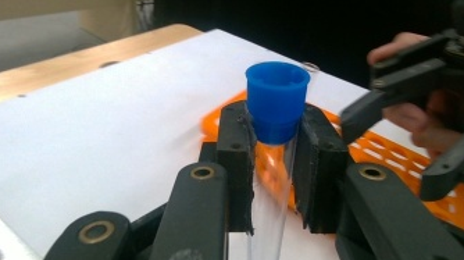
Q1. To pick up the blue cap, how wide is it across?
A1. about 1.8 cm

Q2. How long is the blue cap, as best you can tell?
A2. about 2.6 cm

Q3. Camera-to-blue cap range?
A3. about 9.7 cm

